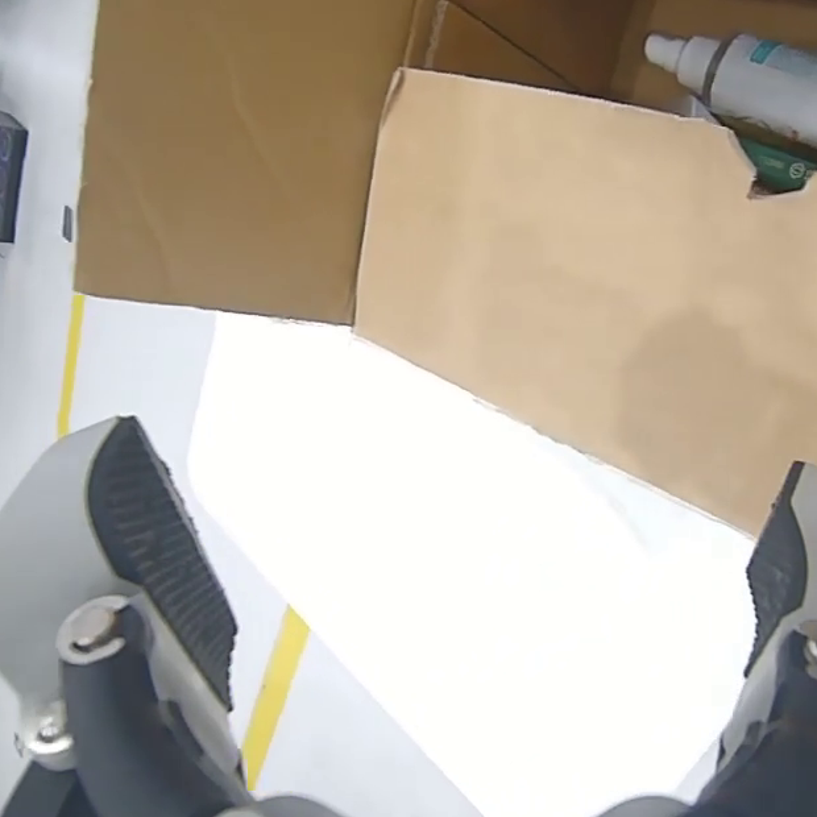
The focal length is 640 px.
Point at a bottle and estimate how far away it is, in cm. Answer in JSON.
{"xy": [789, 87], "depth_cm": 29.9}
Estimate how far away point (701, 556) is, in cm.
38.5
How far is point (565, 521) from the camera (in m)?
0.439
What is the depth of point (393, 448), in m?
0.529
